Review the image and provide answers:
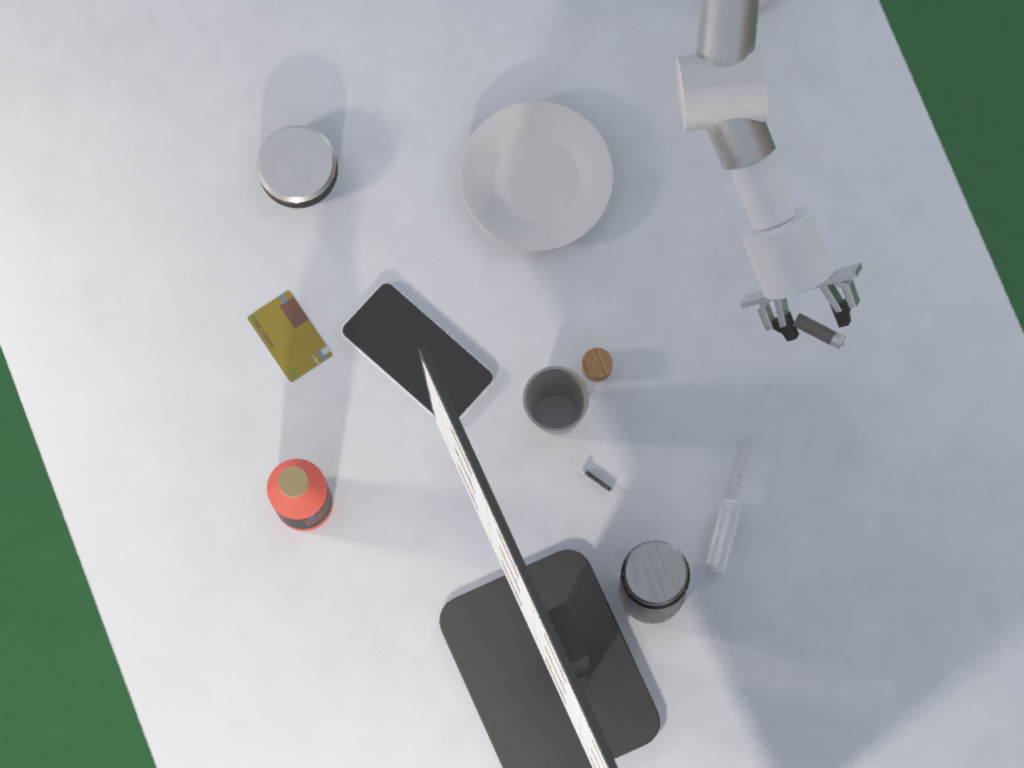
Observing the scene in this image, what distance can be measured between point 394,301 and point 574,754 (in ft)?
1.687

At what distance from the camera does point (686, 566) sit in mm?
3136

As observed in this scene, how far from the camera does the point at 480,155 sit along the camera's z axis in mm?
3359

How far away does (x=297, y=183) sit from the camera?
3.334 metres

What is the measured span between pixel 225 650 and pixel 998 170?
145.8 centimetres

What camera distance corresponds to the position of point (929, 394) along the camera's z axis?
331.5 cm

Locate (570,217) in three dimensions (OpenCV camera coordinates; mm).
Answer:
(62, -177, 3349)

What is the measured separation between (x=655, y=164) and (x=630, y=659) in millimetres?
532

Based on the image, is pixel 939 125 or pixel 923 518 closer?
pixel 923 518

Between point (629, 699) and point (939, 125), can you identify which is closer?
point (629, 699)

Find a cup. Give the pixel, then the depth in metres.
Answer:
(556, 400), 3.317 metres

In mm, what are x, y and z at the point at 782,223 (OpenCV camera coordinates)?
(254, -151, 2954)

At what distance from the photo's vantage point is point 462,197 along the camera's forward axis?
3.343 metres

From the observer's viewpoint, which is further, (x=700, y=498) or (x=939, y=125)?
(x=939, y=125)

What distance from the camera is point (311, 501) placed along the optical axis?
3.193 meters

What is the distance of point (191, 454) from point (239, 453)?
0.166ft

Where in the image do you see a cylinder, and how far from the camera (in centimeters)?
[597, 364], 330.4 centimeters

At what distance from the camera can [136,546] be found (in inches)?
129.87

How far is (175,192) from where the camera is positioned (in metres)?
3.371
